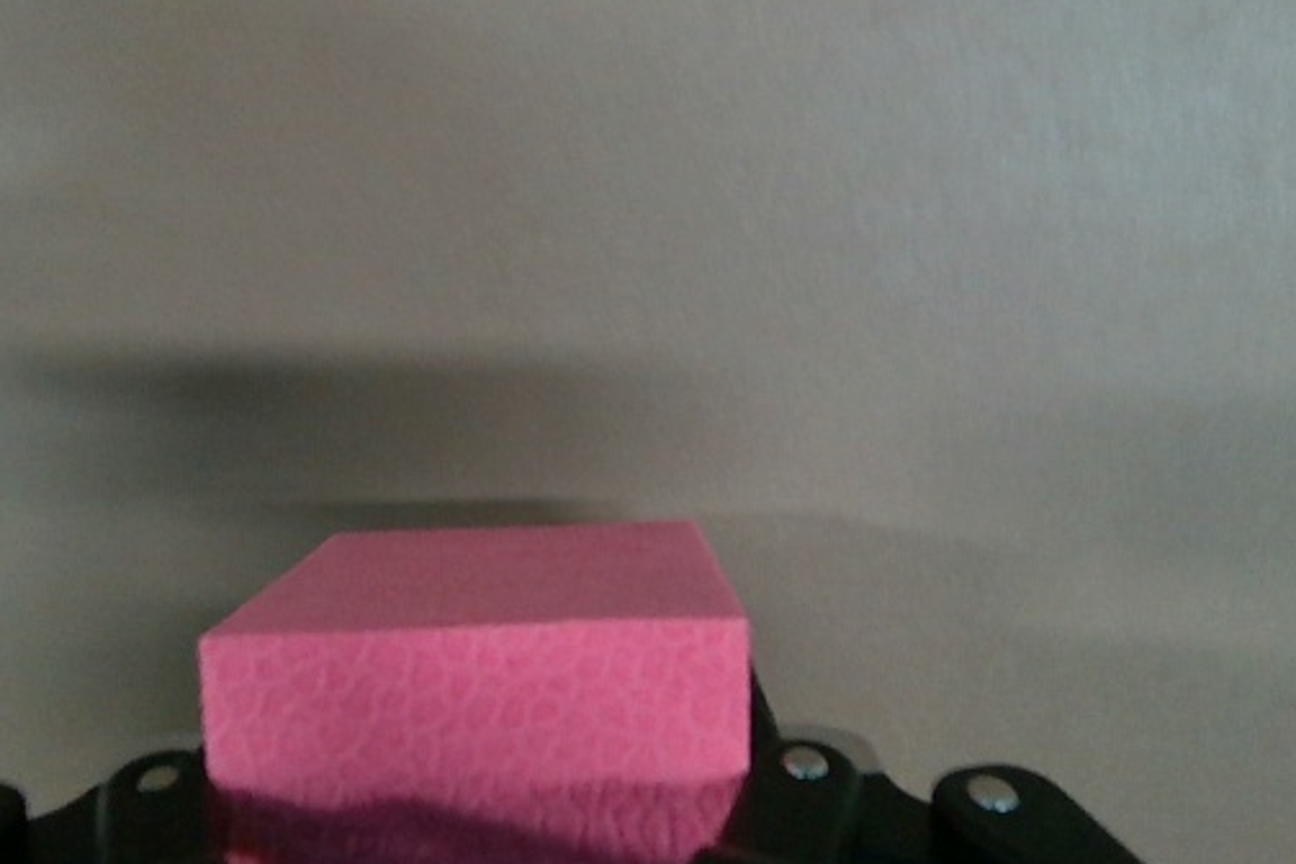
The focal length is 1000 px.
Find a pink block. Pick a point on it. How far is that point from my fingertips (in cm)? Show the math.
Where the fingertips would meet: pixel (511, 662), depth ≈ 16.4 cm
Pink block: pixel (495, 721), depth ≈ 10.5 cm
Ahead = object depth - fingertip depth = 10.5 - 16.4 = -5.9 cm
Right of the fingertips ≈ 0.2 cm
Down from the fingertips ≈ -1.5 cm
Total distance = √(ahead² + right² + down²) = √((-5.9)² + 0.2² + (-1.5)²) = 6.1 cm
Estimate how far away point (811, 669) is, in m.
0.210
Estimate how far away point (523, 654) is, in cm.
10.5
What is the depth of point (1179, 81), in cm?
19.3
